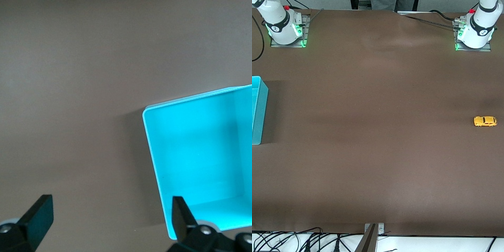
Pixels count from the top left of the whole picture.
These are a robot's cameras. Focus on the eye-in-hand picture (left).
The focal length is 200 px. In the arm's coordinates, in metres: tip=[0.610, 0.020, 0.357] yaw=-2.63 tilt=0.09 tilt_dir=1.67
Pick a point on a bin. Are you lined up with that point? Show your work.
Bin: at (205, 163)
Spot straight below the gripper: (127, 122)
Offset right in the image ~ 0.205 m
Offset up in the image ~ -0.111 m
Image right, in the arm's axes = (cos(yaw), sin(yaw)) = (cos(-2.63), sin(-2.63)) = (-0.872, -0.490)
Image up, in the arm's axes = (-sin(yaw), cos(yaw)) = (0.490, -0.872)
Move = offset right * image right + offset up * image up = 0.205 * (-0.872, -0.490) + (-0.111) * (0.490, -0.872) = (-0.233, -0.004) m
New position = tip + move = (0.610, 0.020) + (-0.233, -0.004) = (0.377, 0.016) m
Length of the move = sqrt((-0.233)**2 + (-0.004)**2) = 0.233 m
Lined up (within 0.02 m)? 0.233 >= 0.02, so no
